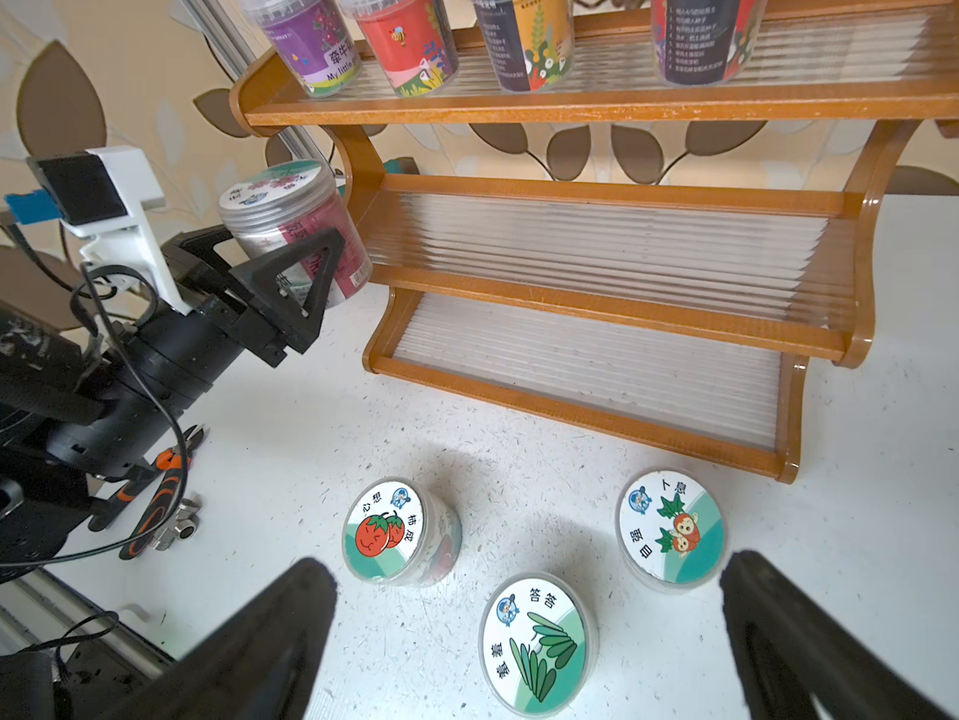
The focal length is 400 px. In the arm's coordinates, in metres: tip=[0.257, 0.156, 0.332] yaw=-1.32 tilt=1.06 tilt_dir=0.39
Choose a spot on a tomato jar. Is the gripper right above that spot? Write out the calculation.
Tomato jar: at (404, 528)
Spot straight below the gripper: (606, 620)
Gap right in the picture ≈ -0.161 m
Gap up in the picture ≈ 0.061 m
Picture right, in the arm's axes = (cos(yaw), sin(yaw)) = (cos(-1.32), sin(-1.32)) = (0.248, -0.969)
Picture up, in the arm's axes = (-sin(yaw), cos(yaw)) = (0.969, 0.248)
Move = gap right * picture right + gap up * picture up = -0.161 * (0.248, -0.969) + 0.061 * (0.969, 0.248) = (0.019, 0.171) m
Goal = tip + move = (0.257, 0.156) + (0.019, 0.171) = (0.276, 0.327) m
Length of the move = sqrt(0.019^2 + 0.171^2) = 0.172 m
Lined up (within 0.02 m)? 0.172 >= 0.02, so no
